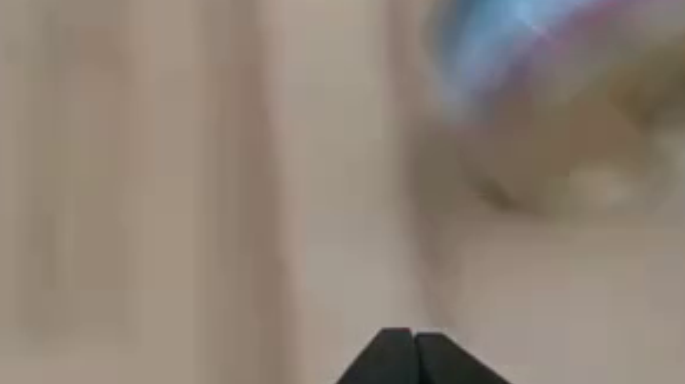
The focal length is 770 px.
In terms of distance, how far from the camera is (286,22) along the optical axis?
0.844ft

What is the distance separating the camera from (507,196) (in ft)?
0.765

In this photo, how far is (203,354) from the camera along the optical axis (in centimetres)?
21.3

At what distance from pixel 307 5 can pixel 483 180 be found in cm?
8.5

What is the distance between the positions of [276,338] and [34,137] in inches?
3.92

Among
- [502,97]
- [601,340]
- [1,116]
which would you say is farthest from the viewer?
[1,116]

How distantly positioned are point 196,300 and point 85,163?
0.057m

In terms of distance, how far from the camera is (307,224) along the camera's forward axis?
0.229m

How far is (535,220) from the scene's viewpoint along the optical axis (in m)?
0.232

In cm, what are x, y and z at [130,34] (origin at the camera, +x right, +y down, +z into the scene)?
(-7.0, -5.2, 25.4)

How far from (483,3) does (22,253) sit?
0.487 ft

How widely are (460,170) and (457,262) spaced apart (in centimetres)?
3.0

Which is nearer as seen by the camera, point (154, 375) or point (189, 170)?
point (154, 375)

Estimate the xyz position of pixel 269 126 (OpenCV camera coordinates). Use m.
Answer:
(-0.023, -0.021, 0.242)

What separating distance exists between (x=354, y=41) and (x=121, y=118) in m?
0.080

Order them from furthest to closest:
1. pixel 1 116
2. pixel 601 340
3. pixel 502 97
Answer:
pixel 1 116 > pixel 601 340 > pixel 502 97

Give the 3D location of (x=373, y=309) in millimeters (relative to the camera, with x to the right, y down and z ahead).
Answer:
(9, 34, 219)

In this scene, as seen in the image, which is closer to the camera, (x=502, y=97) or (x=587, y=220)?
(x=502, y=97)

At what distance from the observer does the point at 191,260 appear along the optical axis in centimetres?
22.3

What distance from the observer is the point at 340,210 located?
0.231 meters

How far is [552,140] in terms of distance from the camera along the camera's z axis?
204mm

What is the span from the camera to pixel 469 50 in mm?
197
